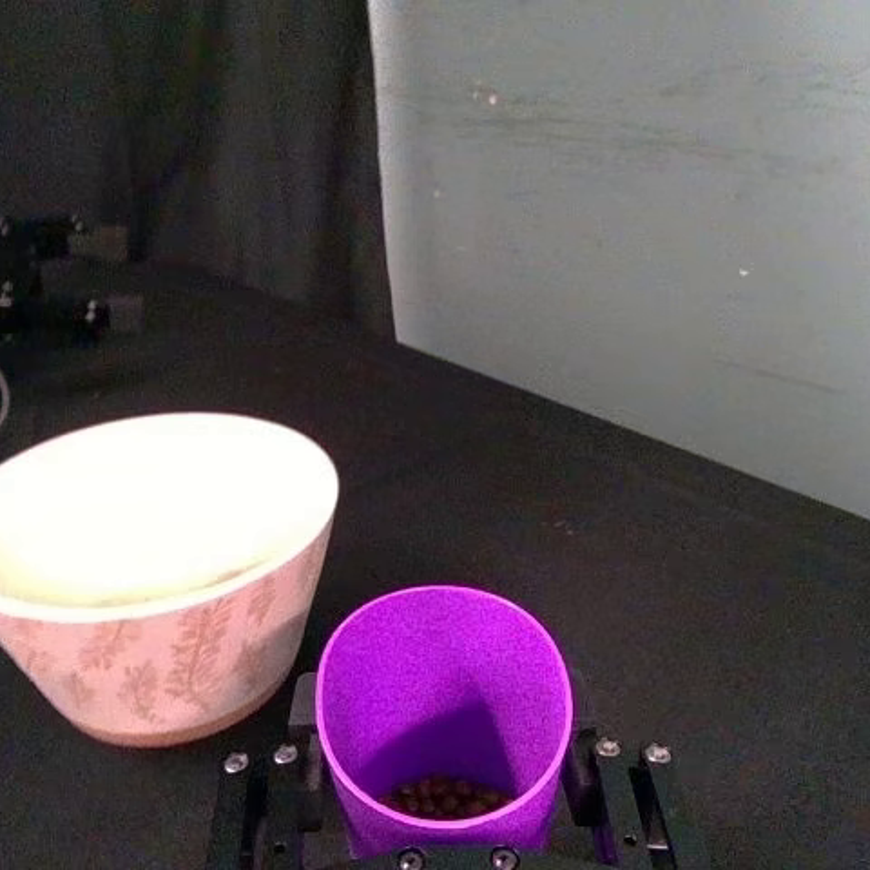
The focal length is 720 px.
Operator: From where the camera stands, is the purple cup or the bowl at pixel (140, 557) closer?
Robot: The purple cup.
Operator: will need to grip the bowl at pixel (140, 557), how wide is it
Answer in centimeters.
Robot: 12.9 cm.
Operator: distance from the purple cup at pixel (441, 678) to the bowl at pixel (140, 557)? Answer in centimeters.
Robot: 18.5 cm.
